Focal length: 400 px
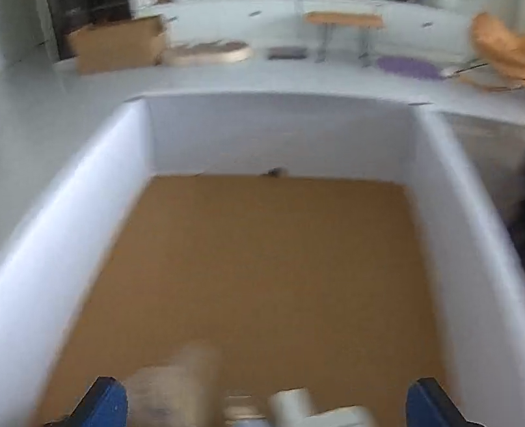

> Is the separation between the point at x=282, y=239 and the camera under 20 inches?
yes
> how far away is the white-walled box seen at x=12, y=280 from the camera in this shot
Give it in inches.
about 10.2 inches
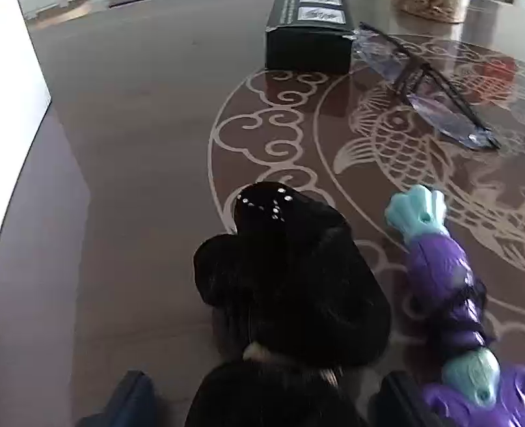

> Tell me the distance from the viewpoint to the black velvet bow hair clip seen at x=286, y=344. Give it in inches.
about 4.1 inches
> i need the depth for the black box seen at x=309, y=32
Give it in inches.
about 9.6 inches
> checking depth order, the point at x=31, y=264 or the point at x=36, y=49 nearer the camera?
the point at x=31, y=264
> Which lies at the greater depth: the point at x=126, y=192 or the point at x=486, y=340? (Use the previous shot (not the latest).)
the point at x=126, y=192
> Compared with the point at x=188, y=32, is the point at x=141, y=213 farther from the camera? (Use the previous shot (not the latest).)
no
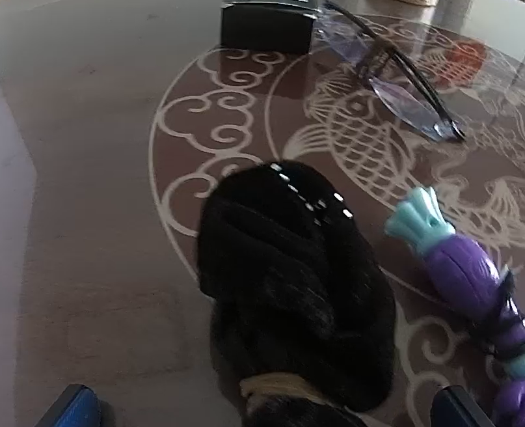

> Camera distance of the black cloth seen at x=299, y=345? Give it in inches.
about 3.6 inches
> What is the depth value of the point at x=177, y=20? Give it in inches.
about 11.1 inches
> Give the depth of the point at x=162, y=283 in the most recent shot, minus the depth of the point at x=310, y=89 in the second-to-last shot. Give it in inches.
-4.5 inches
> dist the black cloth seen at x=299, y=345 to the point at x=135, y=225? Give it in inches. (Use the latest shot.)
about 3.6 inches
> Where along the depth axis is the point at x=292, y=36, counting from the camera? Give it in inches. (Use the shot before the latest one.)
about 9.7 inches
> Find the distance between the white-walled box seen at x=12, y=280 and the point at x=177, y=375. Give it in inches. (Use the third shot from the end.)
about 5.7 inches
